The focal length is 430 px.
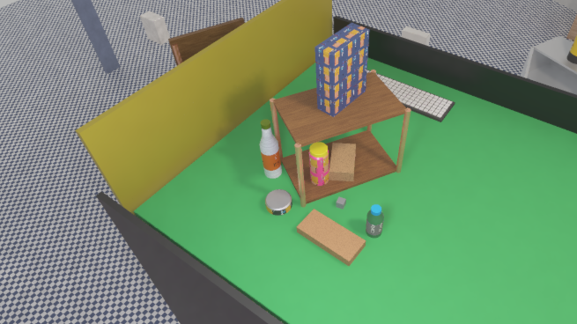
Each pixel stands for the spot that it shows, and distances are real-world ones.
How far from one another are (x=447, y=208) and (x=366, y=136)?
400mm

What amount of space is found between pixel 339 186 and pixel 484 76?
0.743 m

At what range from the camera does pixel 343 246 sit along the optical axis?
1.235m

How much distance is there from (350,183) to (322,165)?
0.441 feet

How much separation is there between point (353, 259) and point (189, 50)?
1.604 m

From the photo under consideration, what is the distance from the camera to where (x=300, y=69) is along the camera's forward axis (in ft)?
6.278

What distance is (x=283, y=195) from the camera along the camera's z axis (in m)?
1.376

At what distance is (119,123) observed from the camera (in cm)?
128.1

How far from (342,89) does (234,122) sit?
2.010 ft

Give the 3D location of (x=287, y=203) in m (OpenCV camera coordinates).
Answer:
(-0.001, 0.131, 1.353)

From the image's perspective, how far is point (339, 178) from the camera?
1418 millimetres

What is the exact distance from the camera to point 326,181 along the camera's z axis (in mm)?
1412

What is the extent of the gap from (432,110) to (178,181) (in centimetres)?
97.7

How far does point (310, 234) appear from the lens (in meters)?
1.274

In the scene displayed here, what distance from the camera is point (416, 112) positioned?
5.387 feet

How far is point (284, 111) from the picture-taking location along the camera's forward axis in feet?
4.226

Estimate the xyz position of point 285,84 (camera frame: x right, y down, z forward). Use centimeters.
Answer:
(-1.0, -33.7, 187.3)

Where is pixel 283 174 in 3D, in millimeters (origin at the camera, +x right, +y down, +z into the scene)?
(-17, 44, 1484)
